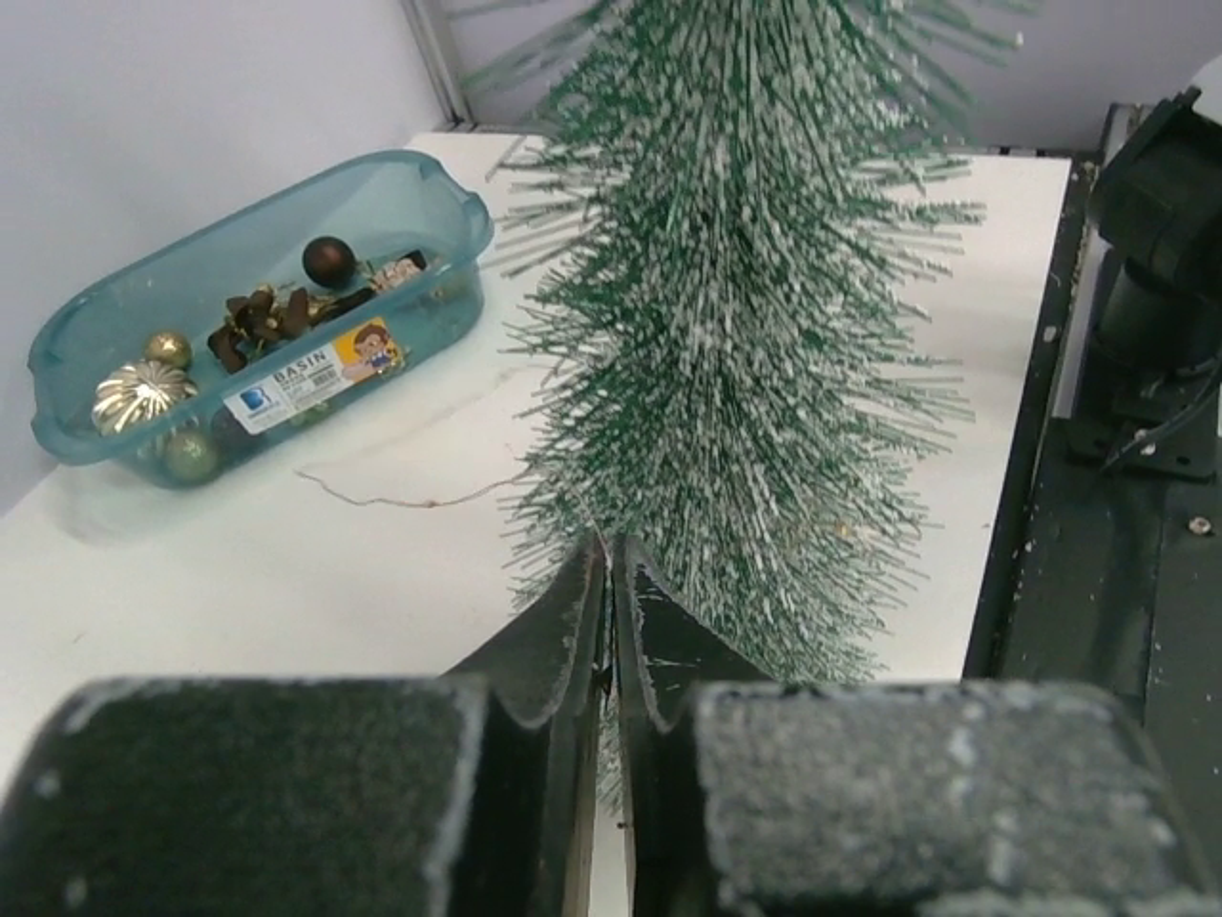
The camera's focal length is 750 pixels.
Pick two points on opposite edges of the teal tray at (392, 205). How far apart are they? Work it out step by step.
True size ≈ 36.6 cm
Edge pixels: (39, 440), (486, 207)
Apparent size = √((486 - 39)² + (440 - 207)²) = 504 px
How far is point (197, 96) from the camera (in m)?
0.684
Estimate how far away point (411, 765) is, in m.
0.032
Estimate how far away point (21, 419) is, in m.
0.619
